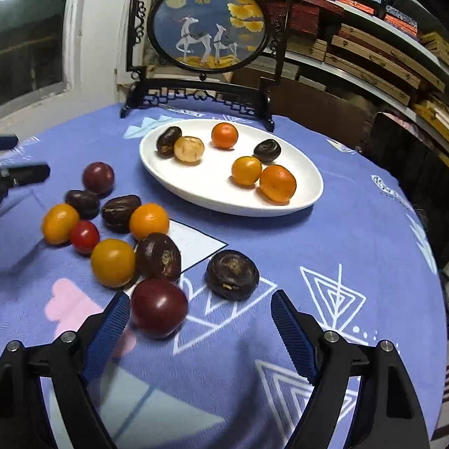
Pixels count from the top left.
What distance is the white oval plate located at column 235, row 208 from the camera at (cm)? Roughly is fine.
19 centimetres
Could a parallel gripper set to 8 centimetres close around the dark red plum located at column 158, row 307?
Yep
Which is at less depth: the dark red plum located at column 158, row 307 or the small red tomato located at column 83, row 236?
The dark red plum
How far is the black stand located at column 200, row 93 from where the picture was taken (cm)? Roughly is fine.
48 centimetres
Give an estimate of the distance between the white oval plate located at column 235, row 208 and the black stand located at column 200, row 93. (in cm) Roughly is fine.
45 centimetres
